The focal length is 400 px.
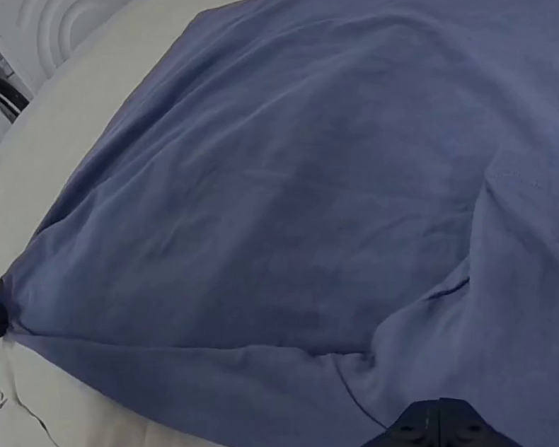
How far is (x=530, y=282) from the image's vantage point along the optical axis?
0.139 metres

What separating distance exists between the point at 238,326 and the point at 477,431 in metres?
0.147

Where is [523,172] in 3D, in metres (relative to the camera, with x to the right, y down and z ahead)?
(0.120, -0.027, 0.173)

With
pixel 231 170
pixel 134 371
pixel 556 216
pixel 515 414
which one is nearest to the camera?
pixel 515 414

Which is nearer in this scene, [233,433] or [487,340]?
[487,340]

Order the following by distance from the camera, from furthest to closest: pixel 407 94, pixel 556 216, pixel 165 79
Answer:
1. pixel 165 79
2. pixel 407 94
3. pixel 556 216

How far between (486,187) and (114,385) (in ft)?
0.770

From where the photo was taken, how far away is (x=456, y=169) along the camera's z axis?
19.4cm

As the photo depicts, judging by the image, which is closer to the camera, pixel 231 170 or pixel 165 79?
pixel 231 170

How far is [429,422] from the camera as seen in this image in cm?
8.3

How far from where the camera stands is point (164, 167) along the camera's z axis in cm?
32.7

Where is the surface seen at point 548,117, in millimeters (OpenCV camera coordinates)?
(146, -63, 184)

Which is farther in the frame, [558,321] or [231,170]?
[231,170]

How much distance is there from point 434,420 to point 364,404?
69mm

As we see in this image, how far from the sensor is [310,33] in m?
0.356

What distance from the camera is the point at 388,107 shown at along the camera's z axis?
246 mm

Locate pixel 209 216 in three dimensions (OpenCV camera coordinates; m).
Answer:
(-0.046, -0.005, 0.264)

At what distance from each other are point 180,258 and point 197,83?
0.216 metres

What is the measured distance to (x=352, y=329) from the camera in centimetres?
17.4

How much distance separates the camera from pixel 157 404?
204 mm

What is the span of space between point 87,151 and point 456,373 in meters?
0.467

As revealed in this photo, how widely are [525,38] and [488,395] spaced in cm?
24.7

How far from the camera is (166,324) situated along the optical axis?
233mm
